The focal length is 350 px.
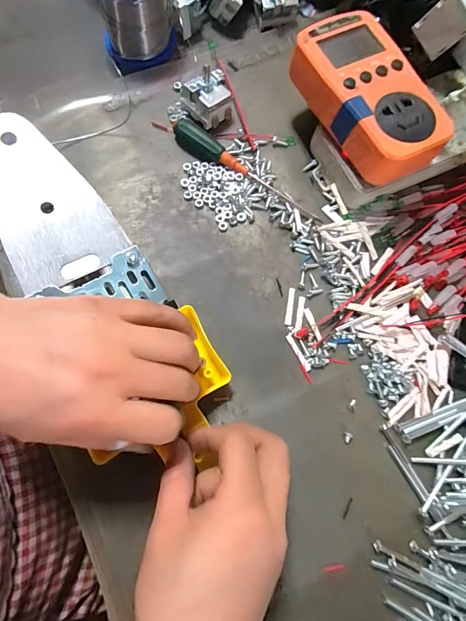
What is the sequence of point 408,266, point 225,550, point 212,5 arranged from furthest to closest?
point 212,5 → point 408,266 → point 225,550

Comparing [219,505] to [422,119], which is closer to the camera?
[219,505]

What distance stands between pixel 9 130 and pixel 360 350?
28.2 centimetres

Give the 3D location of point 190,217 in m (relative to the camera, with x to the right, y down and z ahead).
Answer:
(-0.035, -0.076, 0.285)

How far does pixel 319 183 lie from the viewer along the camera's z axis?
300 mm

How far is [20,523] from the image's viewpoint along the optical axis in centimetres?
25.7

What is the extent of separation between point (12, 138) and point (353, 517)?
0.333 meters

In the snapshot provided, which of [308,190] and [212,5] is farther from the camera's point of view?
[212,5]

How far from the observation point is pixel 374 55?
0.256 meters

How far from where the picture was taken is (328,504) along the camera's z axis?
23.9 cm

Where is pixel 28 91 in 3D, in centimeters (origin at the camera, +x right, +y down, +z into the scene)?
(-18.1, -19.4, 30.1)

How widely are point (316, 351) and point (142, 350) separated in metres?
0.136

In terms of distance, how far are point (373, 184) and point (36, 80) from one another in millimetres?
304

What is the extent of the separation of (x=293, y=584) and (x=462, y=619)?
0.105m

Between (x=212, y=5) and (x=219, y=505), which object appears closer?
(x=219, y=505)

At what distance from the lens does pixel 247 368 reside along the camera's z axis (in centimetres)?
25.7

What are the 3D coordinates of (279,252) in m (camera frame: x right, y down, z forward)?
(0.037, -0.046, 0.283)

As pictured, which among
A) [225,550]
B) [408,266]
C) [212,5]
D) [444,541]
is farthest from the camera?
[212,5]

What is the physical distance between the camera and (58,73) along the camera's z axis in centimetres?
30.9

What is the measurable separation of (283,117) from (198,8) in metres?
0.126

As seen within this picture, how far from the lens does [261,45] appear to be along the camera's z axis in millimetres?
336

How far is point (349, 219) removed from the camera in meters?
0.290

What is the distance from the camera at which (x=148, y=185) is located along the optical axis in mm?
287
